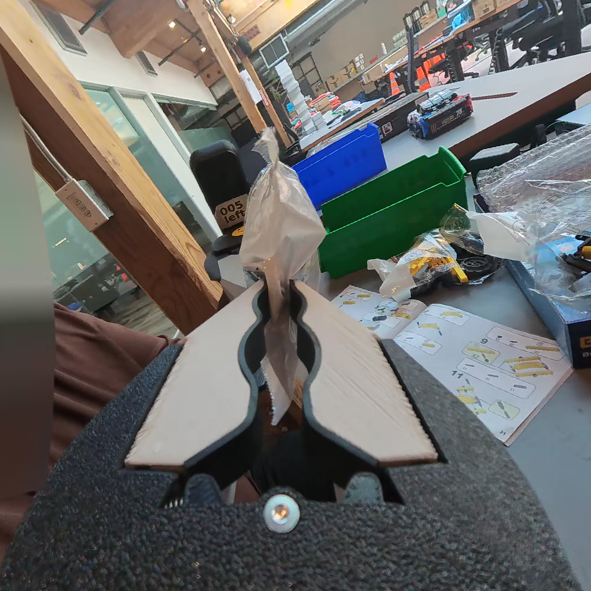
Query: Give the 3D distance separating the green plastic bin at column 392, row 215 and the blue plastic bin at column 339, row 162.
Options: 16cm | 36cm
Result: 36cm
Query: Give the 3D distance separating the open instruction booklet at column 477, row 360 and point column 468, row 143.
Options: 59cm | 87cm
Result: 59cm
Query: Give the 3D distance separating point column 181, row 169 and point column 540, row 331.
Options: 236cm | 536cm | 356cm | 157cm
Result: 536cm
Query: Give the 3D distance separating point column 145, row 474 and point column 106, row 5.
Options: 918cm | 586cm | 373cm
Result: 586cm
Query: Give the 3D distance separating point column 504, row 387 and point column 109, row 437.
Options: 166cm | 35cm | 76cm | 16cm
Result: 35cm
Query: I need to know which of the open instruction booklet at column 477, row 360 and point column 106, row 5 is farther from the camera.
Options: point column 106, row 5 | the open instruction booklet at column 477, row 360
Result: point column 106, row 5
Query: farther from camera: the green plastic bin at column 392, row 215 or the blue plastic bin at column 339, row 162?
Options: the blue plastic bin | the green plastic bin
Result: the blue plastic bin
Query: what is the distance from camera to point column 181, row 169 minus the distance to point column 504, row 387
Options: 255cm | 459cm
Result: 459cm
